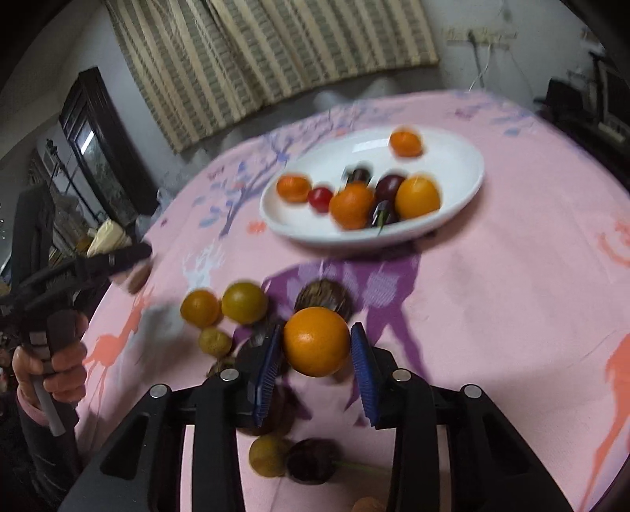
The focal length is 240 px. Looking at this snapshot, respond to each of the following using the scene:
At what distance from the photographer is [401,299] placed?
6.34 inches

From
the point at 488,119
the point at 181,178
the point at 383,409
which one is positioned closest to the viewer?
the point at 383,409

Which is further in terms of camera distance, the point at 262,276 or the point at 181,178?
the point at 181,178

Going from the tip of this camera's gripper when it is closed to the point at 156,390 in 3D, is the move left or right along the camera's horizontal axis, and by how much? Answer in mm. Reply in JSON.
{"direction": "left", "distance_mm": 55}

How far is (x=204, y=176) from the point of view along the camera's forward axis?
1.998 feet

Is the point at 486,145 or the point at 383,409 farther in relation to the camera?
the point at 486,145

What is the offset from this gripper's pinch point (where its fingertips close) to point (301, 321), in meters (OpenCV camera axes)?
(-0.009, -0.010, -0.008)

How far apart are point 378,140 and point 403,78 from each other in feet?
2.711

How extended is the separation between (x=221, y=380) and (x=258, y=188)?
0.370 m

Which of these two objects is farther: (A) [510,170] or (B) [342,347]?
(A) [510,170]

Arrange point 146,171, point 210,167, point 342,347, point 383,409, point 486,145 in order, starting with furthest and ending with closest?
point 146,171
point 210,167
point 486,145
point 342,347
point 383,409

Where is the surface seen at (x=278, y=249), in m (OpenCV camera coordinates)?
(-0.040, -0.019, 0.249)

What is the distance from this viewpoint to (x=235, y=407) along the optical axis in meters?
0.064

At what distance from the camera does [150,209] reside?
1334 millimetres

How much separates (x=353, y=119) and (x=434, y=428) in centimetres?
58.1

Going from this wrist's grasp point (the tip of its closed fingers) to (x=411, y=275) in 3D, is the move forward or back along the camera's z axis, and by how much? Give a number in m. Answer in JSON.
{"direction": "forward", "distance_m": 0.042}

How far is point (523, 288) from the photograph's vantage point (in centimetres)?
12.2

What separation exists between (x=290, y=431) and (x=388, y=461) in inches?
2.45

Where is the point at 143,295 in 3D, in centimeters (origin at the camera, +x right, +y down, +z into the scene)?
(-26.9, 4.3, 30.6)

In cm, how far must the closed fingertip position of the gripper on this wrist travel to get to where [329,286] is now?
4.6

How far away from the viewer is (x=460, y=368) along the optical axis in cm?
11.3

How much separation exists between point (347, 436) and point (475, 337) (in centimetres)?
9.6

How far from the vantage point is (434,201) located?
0.518ft

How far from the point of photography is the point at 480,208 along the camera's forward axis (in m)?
0.183

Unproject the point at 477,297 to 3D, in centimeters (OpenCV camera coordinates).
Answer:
(10.8, 1.9, 13.6)

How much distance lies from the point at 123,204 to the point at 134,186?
0.672 feet

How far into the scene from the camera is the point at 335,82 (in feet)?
2.767
